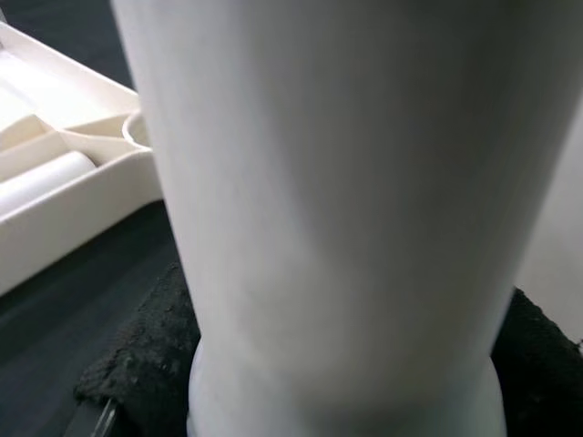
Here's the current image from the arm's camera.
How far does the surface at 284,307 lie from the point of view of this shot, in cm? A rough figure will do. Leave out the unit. 6
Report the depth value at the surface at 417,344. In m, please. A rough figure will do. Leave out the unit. 0.06
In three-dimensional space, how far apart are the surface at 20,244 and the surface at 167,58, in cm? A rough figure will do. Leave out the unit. 15
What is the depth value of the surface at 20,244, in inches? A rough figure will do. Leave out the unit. 6
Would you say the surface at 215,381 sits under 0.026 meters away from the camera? No.
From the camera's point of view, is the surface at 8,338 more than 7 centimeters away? Yes.
